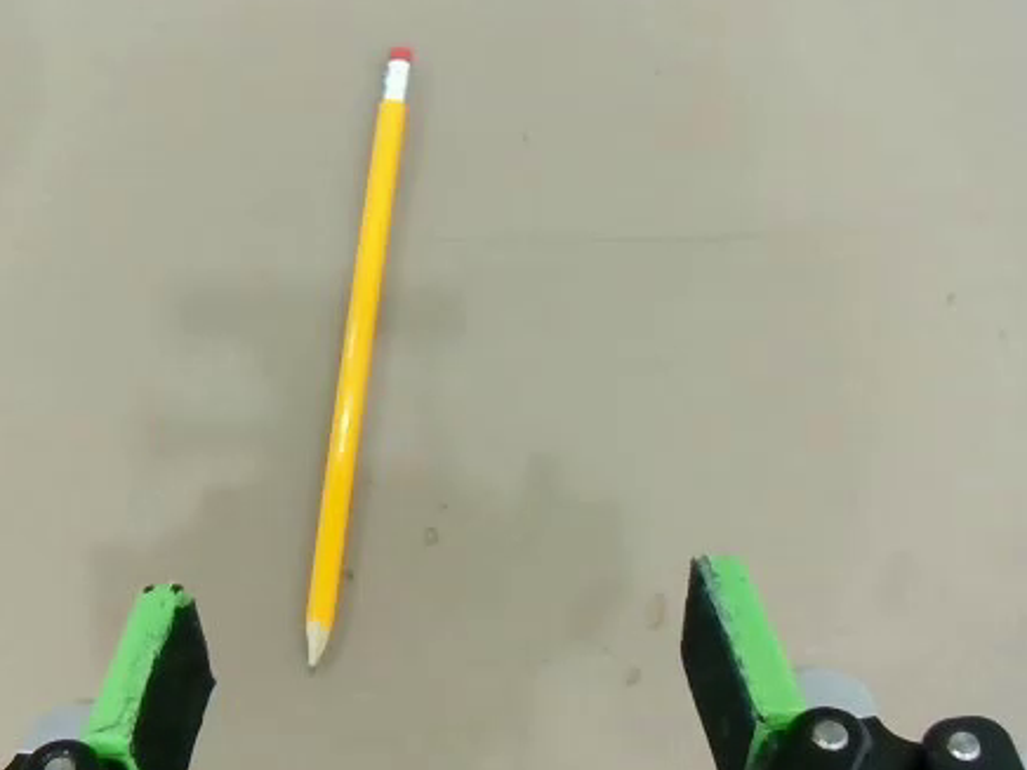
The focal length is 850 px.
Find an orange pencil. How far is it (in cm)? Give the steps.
Location: (356, 340)
Edge pixels: (314, 667), (399, 49)
Apparent span = √((399 - 314)² + (667 - 49)²) = 624 px
Physical span ≈ 18.2 cm
Distance from the camera = focal length · physical span / apparent span = 850 · 18.2 / 624 = 24.8 cm
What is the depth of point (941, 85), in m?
0.280
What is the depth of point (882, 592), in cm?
27.8
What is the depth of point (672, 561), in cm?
26.1
